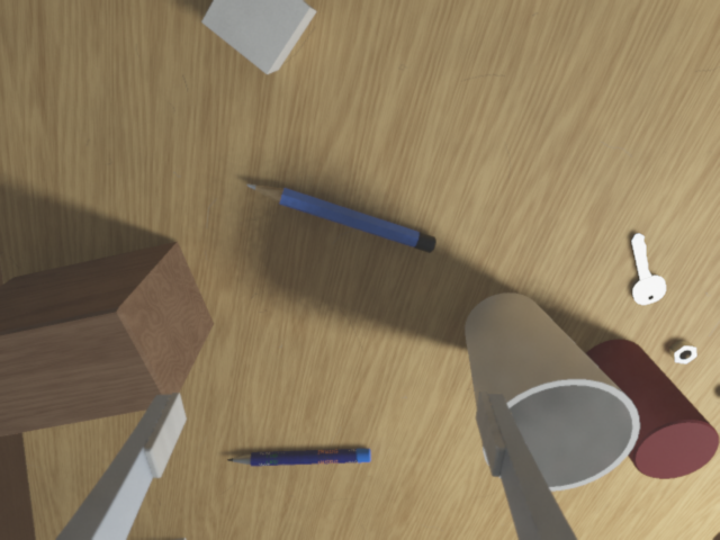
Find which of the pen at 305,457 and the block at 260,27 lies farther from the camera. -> The pen, I'd say.
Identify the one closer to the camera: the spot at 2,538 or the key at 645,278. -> Should be the key at 645,278.
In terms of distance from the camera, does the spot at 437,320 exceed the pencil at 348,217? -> yes
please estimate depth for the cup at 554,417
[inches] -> It's 10 in away.
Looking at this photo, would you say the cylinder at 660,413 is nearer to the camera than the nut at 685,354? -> yes
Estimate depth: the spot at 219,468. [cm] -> Close to 36 cm.
